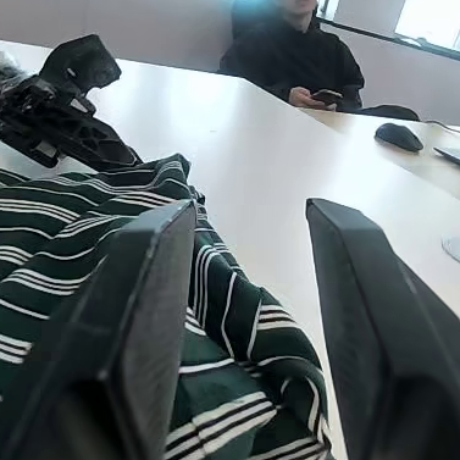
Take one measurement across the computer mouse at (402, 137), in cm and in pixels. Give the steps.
True span ≈ 9.7 cm
Endpoints: (378, 128), (423, 145)
Span in pixels = √((423 - 378)² + (145 - 128)²) = 48 px
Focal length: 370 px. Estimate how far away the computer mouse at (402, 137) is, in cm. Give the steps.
Distance = focal length · true span / span in pixels = 370 · 9.7 / 48 = 74.8 cm
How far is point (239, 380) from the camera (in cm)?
16.4
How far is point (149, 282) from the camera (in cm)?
6.6
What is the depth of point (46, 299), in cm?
18.6
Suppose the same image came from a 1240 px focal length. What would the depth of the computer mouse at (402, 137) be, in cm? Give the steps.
Distance = focal length · true span / span in pixels = 1240 · 9.7 / 48 = 250.6 cm
